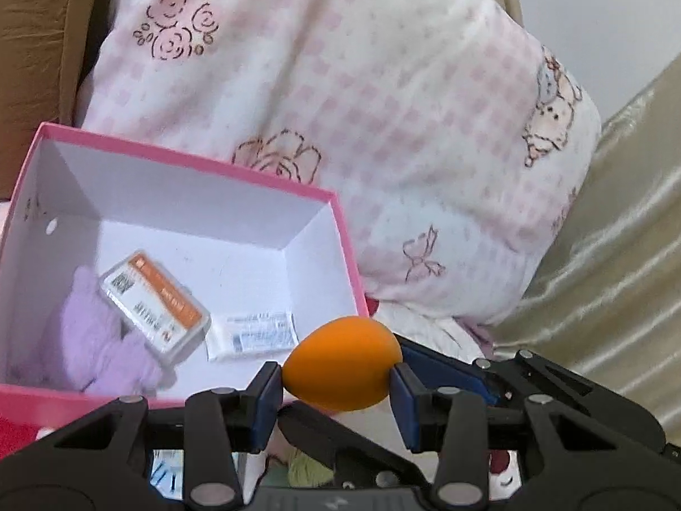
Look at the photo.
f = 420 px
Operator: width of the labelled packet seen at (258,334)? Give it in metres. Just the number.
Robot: 0.040
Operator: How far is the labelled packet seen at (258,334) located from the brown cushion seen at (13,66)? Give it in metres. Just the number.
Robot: 0.320
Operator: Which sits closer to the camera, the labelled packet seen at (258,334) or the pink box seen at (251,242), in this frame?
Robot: labelled packet
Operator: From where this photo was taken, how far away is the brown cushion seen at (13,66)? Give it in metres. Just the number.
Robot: 0.224
